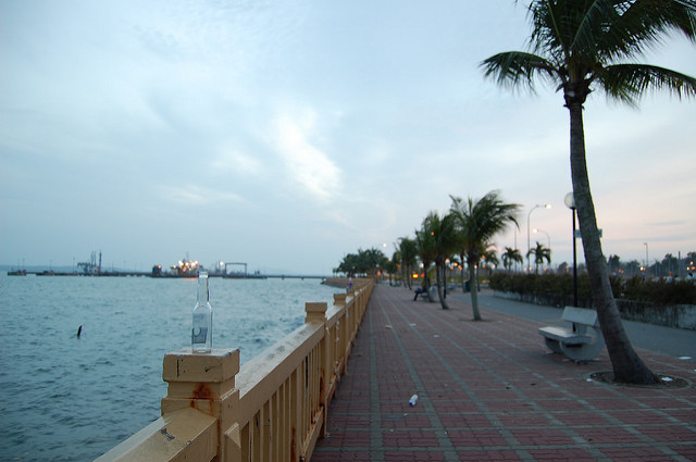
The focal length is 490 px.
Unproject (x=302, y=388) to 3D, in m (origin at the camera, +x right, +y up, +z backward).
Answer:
(-0.35, -1.23, -3.87)

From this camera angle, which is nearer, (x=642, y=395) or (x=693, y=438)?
(x=693, y=438)

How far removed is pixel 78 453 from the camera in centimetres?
1004

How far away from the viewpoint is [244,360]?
63.6ft

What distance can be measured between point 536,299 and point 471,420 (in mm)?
25334

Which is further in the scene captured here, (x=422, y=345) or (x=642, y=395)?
(x=422, y=345)

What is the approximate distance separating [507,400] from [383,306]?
20.9m

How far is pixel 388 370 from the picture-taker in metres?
8.78

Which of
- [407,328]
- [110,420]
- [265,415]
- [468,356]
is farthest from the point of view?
[407,328]

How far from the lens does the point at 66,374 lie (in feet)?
60.1

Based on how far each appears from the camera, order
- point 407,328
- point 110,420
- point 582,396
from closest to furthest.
point 582,396 < point 110,420 < point 407,328

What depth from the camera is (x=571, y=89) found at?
8.09 metres

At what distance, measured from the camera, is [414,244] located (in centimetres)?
3575

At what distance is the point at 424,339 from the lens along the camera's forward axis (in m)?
12.8

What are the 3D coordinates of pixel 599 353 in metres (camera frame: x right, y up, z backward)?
(5.09, -2.48, -9.99)

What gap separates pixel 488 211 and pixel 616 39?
1026 cm

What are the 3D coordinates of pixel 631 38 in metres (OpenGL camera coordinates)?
(4.29, 2.92, -7.50)

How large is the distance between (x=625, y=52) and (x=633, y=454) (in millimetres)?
6076

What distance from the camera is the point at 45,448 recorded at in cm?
1051

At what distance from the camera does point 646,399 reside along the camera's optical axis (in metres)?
6.52

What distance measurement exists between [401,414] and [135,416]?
908 centimetres

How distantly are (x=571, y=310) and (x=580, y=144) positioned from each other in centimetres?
349

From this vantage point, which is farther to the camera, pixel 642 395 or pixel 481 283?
pixel 481 283
